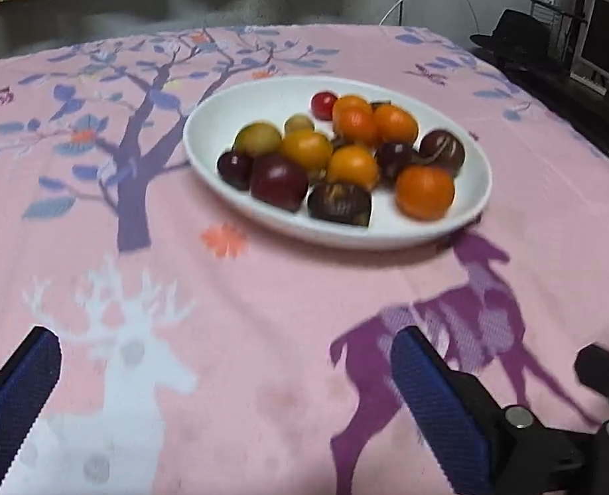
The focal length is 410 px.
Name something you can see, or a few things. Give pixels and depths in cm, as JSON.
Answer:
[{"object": "white oval plate", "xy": [217, 113], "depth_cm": 34.8}, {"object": "pink tablecloth", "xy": [297, 313], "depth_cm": 22.7}]

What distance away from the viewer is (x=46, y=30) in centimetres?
82.0

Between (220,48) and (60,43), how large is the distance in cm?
67.6

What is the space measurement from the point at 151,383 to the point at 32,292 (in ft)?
0.33

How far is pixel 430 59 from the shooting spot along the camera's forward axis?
61.2 cm

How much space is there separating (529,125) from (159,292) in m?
0.47

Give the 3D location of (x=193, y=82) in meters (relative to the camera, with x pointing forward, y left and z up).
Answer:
(0.437, 0.125, 0.193)

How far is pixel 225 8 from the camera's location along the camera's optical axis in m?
0.97

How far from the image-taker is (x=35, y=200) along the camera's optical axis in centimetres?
26.6

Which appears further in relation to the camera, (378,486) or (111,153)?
(111,153)

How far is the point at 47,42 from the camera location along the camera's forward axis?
84.4 cm

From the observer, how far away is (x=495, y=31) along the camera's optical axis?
110.9 centimetres

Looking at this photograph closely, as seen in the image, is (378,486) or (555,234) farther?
(555,234)

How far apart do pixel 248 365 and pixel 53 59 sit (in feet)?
1.89

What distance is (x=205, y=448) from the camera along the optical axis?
0.17 m

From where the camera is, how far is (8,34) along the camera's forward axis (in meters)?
0.78

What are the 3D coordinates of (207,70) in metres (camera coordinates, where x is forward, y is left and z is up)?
(0.465, 0.115, 0.221)

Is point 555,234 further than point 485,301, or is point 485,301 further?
point 555,234
